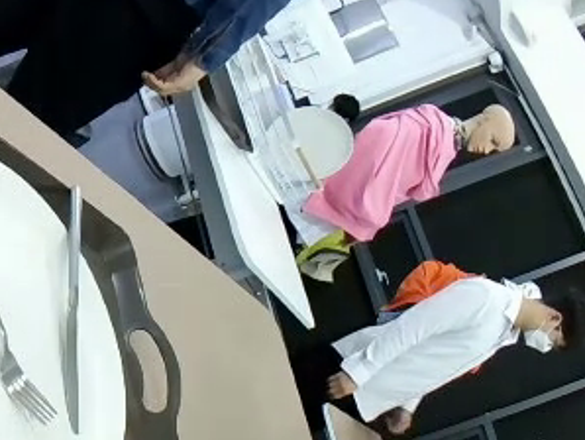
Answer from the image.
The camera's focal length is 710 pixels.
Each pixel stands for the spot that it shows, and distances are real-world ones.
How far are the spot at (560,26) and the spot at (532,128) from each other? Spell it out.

seventy-three centimetres

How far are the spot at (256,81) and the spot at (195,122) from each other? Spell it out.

fifty-six centimetres

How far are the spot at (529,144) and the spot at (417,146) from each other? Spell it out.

two hundred twenty-four centimetres

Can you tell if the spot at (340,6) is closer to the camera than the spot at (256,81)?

no

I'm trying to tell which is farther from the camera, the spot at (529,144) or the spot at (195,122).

the spot at (529,144)

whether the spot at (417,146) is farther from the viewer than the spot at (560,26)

no

